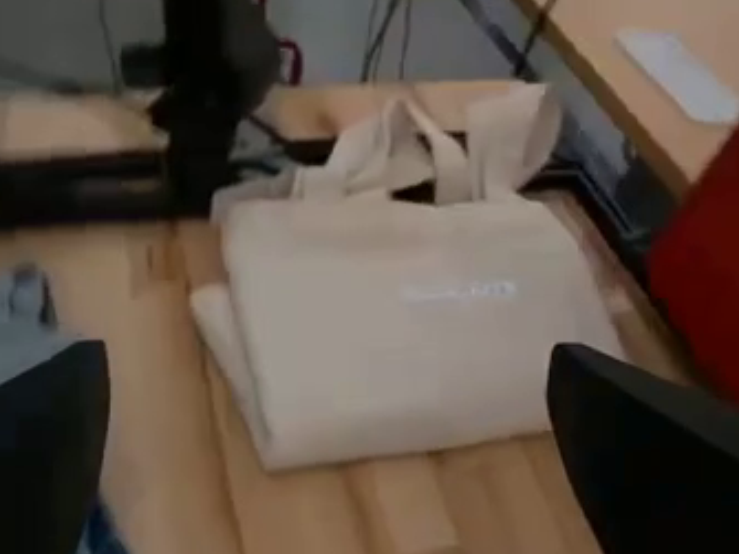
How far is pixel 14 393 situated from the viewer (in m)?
0.08

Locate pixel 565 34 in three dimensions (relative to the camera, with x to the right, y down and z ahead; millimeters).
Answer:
(250, -315, 958)

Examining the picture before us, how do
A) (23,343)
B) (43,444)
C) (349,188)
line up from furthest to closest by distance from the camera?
1. (349,188)
2. (23,343)
3. (43,444)

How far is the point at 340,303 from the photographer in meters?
0.53

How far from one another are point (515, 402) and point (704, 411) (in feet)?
1.46

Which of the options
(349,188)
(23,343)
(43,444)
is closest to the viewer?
(43,444)

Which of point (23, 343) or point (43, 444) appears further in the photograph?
point (23, 343)

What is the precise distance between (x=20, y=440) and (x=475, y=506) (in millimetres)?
445

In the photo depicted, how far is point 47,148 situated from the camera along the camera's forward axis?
596 mm

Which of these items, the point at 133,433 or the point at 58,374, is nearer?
the point at 58,374

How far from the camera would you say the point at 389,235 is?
582 millimetres

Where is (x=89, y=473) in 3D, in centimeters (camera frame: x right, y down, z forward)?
(-3.8, 2.7, 9.4)

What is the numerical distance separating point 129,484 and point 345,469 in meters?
0.14

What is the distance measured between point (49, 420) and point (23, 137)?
607mm

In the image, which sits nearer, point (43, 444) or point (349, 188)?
point (43, 444)

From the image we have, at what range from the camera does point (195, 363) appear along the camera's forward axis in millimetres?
506

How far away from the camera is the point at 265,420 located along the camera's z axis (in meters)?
0.46

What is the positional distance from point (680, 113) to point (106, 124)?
645 mm

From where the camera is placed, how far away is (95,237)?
56.1 cm

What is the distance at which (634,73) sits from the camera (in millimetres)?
916

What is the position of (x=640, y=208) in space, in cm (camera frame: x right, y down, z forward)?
(24.1, -6.3, 68.6)

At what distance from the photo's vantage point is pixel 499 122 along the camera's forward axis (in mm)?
658

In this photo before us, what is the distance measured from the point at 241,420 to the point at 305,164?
23.7cm
